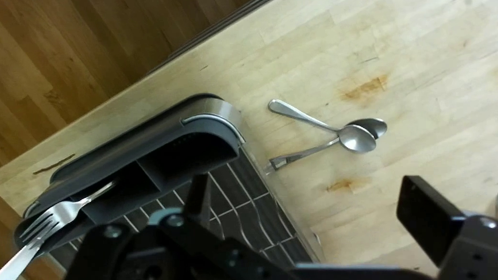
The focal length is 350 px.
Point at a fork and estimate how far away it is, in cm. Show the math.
Position in the image: (59, 215)
Endpoints: (20, 238), (115, 182)
Apparent size = √((115 - 20)² + (238 - 182)²) = 110 px
Physical size ≈ 12.7 cm
Distance from the camera = focal length · physical size / apparent size = 350 · 12.7 / 110 = 40.4 cm
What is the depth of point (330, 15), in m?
0.458
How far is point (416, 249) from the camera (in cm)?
61.4
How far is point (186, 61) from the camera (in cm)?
48.6
